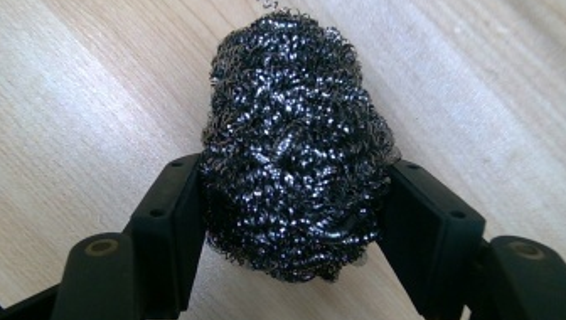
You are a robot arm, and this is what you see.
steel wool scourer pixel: (295, 145)
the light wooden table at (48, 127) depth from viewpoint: 0.12 m
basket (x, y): Can't see any basket
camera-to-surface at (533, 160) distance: 0.13 m
